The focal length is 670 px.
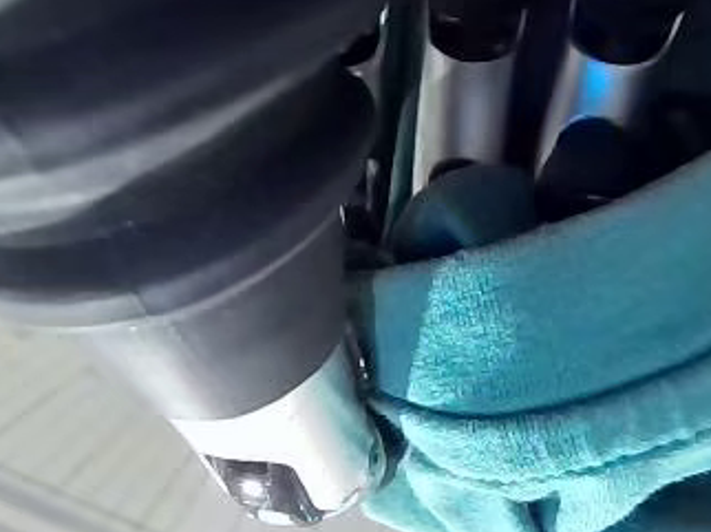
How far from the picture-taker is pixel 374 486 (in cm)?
8.7

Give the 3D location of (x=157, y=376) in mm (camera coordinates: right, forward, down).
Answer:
(-19, 63, 10)

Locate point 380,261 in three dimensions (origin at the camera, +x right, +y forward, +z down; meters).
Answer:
(0.003, 0.079, 0.000)

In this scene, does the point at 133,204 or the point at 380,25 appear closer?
the point at 133,204

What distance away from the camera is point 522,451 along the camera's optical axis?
74 millimetres

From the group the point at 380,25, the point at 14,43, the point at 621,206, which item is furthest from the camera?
the point at 380,25

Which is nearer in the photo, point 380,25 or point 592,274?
point 592,274

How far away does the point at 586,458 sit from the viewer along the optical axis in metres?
0.073

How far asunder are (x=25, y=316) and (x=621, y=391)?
0.059m

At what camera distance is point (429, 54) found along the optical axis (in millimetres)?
85

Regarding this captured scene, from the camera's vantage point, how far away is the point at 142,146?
49mm

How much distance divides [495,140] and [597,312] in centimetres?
3.0

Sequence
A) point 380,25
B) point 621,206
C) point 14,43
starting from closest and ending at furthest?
point 14,43 < point 621,206 < point 380,25

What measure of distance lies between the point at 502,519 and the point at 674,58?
0.060 meters

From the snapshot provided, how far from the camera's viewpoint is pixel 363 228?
0.101 m

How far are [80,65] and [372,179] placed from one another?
0.061 meters

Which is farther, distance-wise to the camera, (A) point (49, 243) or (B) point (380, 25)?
(B) point (380, 25)

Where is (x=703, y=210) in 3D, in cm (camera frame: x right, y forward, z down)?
(3.4, 6.7, -0.5)

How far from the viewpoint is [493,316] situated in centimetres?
7.0

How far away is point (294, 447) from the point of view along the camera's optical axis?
75 millimetres

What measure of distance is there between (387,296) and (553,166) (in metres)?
0.027

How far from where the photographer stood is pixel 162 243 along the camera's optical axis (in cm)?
5.4

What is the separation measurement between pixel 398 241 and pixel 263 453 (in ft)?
0.097
